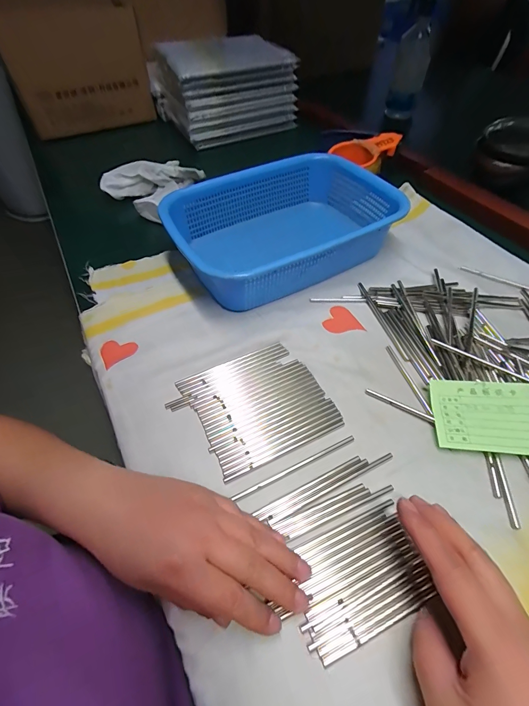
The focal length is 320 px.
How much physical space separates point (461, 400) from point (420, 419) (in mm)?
42

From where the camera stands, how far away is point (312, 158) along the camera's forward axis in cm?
48.2

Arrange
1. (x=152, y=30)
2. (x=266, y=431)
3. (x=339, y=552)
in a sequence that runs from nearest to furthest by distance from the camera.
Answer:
(x=339, y=552), (x=266, y=431), (x=152, y=30)

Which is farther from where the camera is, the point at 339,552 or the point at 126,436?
the point at 126,436

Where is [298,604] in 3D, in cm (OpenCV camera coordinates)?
(2.3, 16.5, 21.1)

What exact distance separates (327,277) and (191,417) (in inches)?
9.69

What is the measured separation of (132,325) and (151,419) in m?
0.129

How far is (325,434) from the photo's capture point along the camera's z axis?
11.65 inches

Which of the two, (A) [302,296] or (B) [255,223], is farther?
(B) [255,223]

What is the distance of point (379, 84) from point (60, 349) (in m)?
1.667

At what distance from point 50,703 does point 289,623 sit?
13.6cm

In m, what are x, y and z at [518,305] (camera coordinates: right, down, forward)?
(0.303, -0.056, 0.381)

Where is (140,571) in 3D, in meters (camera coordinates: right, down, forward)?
(-0.074, 0.131, 0.192)

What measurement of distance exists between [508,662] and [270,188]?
533 mm

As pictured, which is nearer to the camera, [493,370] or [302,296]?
[493,370]

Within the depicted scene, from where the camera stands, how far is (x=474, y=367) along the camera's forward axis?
327 millimetres

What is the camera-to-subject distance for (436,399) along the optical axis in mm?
304

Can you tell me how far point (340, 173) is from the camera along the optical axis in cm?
49.6

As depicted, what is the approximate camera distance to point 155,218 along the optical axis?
1.717 feet

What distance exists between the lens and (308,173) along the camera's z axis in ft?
1.627

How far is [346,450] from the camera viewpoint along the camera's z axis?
0.285m

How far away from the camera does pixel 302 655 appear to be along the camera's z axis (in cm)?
20.6

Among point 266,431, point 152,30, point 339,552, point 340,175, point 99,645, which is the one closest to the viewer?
point 99,645
